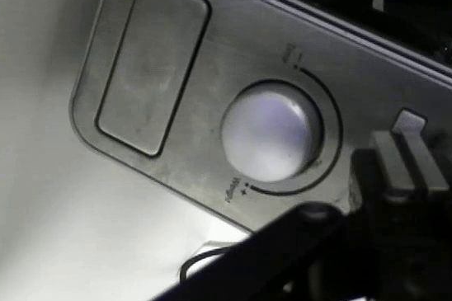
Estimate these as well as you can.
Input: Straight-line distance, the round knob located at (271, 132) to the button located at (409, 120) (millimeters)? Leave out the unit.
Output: 43
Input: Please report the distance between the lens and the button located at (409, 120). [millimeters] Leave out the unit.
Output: 184
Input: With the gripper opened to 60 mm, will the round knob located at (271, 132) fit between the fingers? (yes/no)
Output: Yes.
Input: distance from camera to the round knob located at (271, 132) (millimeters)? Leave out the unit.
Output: 189
